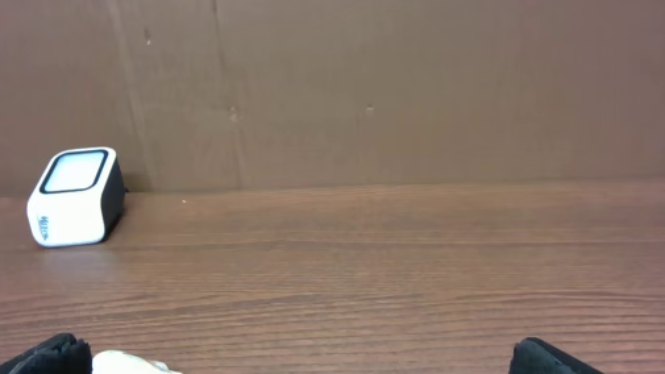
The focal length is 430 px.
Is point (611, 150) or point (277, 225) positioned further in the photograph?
point (611, 150)

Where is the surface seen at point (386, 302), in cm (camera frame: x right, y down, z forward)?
(4.8, 10.4, 38.7)

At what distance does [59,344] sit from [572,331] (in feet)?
1.21

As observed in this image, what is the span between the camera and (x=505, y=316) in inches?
14.28

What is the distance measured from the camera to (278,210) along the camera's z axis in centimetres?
56.9

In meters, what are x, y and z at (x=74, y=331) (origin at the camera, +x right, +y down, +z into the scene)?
(-0.233, 0.130, 0.368)

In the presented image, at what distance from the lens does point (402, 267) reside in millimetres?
436

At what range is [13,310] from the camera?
1.303 feet

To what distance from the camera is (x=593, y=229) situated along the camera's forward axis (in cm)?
48.3

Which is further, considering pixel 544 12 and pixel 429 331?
pixel 544 12

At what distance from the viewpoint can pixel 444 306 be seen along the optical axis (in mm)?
378

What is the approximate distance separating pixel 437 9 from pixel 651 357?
1.364 feet

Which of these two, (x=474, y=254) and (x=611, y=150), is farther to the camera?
(x=611, y=150)

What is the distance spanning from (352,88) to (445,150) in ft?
0.51

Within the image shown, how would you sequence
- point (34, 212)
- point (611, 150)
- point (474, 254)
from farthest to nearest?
point (611, 150), point (34, 212), point (474, 254)

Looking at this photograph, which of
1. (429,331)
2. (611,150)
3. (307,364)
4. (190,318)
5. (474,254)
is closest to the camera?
(307,364)

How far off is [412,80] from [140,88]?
1.228 feet

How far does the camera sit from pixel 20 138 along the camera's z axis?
629 millimetres

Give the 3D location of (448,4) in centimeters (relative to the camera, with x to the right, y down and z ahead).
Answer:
(13.9, -22.0, 53.0)

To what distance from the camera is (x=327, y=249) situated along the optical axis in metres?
0.47

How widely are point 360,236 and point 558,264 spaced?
20.3 centimetres

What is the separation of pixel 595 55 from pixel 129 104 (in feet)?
2.03

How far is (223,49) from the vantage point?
0.56 metres
